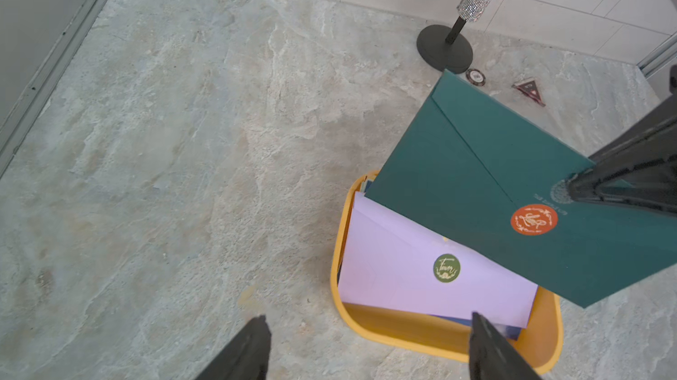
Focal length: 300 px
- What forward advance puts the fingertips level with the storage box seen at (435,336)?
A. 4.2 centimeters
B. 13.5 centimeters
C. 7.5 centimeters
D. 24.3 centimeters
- B
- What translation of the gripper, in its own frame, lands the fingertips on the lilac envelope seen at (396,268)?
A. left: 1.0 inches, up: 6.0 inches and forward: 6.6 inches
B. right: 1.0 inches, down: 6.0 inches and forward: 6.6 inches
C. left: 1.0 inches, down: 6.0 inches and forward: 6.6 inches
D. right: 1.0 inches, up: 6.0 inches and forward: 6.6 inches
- B
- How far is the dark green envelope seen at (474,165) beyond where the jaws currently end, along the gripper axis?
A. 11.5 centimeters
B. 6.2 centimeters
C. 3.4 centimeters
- A
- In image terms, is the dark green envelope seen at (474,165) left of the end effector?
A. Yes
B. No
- B
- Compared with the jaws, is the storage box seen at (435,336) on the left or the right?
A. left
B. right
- B
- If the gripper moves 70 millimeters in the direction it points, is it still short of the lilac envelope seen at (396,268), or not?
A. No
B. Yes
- B
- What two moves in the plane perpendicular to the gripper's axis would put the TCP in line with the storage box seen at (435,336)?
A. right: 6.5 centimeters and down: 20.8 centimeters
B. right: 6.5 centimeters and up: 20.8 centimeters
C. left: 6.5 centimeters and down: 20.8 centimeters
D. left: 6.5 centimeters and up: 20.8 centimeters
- A
